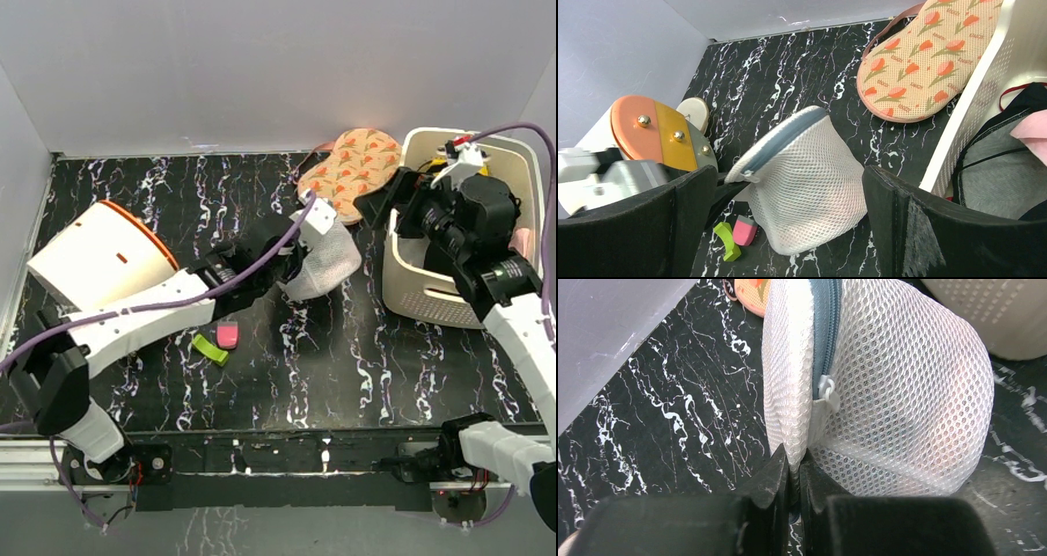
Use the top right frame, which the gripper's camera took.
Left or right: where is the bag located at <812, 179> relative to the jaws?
right

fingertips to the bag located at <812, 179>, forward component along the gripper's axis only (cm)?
5.6

